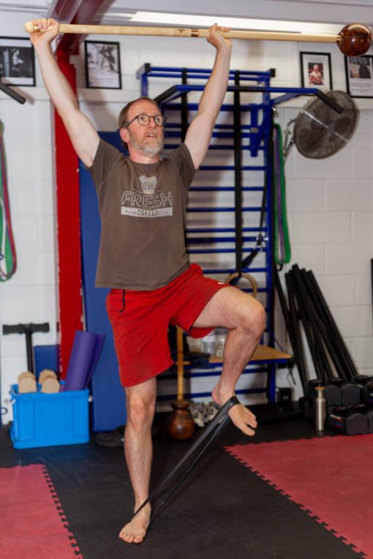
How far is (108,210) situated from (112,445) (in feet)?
6.18

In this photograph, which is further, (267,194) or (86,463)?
(267,194)

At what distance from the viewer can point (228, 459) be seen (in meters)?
4.31

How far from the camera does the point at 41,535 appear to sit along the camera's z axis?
325cm

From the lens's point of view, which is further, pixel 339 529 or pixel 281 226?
pixel 281 226

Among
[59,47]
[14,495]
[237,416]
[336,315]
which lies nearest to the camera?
[237,416]

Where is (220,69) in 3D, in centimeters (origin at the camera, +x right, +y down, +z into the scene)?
(16, -97, 338)

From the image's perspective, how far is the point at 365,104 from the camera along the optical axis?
5793 millimetres

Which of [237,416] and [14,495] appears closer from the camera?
[237,416]

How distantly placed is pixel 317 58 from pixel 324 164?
82cm

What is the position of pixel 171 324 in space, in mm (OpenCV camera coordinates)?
(-69, 206, 3361)

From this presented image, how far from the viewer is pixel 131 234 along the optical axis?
10.7 ft

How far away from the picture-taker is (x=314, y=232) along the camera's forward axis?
5.81 meters

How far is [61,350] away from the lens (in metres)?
5.02

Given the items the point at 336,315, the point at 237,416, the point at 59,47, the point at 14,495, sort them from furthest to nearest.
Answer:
the point at 336,315 > the point at 59,47 > the point at 14,495 > the point at 237,416

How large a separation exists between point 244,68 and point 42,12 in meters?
1.56

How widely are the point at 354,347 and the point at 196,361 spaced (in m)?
1.63

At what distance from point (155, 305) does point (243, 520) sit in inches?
43.3

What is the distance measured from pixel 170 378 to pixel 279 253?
1.27 meters

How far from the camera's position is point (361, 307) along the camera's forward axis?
5945 millimetres

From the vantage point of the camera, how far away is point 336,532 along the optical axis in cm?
324

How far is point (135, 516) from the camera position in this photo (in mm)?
3271

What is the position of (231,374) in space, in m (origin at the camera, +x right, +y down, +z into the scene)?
(0.20, 0.42, 3.19)
